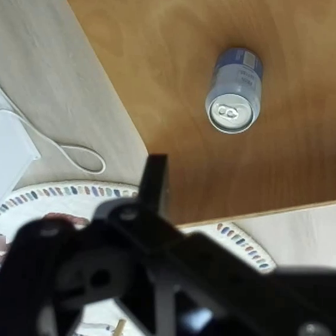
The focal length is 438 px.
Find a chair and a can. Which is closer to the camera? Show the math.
Chair: at (305, 144), depth ≈ 67.6 cm
Can: at (235, 85), depth ≈ 53.8 cm
Compare the depths: 53.8 < 67.6
Closer to the camera: can
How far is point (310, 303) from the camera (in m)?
0.077
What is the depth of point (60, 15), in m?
1.152
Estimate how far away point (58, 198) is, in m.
1.466
